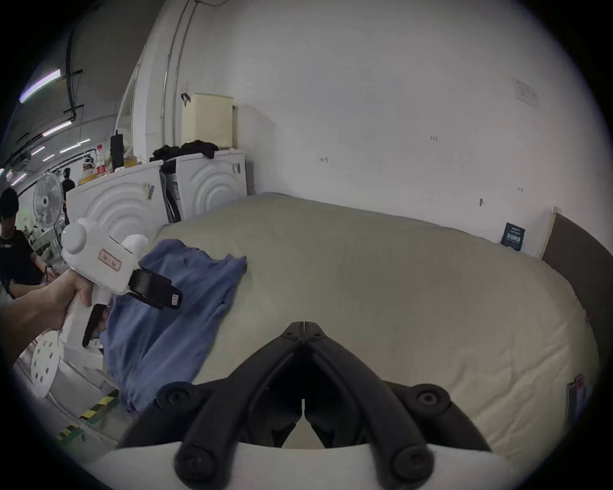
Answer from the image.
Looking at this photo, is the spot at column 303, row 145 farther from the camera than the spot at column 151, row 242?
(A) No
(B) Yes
(B)
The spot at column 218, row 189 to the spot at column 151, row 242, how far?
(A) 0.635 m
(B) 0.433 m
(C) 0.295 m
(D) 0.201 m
(A)
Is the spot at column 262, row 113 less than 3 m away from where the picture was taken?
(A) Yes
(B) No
(A)
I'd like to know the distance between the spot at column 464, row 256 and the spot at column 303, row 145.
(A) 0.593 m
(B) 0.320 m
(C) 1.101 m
(C)
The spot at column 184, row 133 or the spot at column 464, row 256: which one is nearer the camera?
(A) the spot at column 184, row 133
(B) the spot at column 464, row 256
(B)
